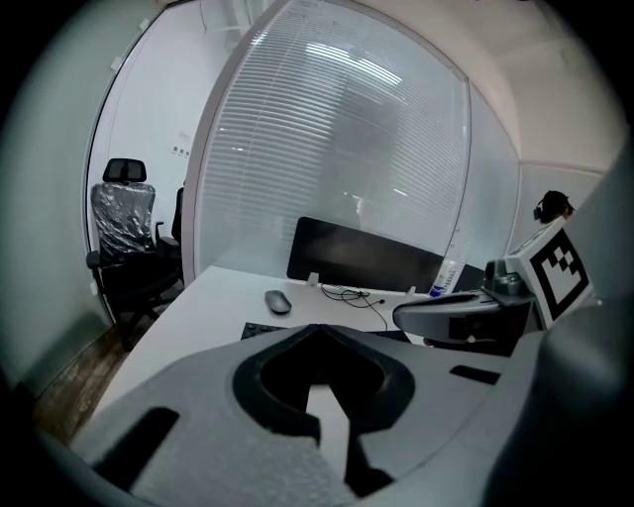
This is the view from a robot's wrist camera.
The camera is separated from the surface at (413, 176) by 22.1 inches.
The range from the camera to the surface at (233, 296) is 15.6 inches.
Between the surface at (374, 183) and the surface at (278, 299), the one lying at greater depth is the surface at (374, 183).
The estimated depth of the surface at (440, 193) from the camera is 23.9 inches.
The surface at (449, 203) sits 25.0 inches from the camera.
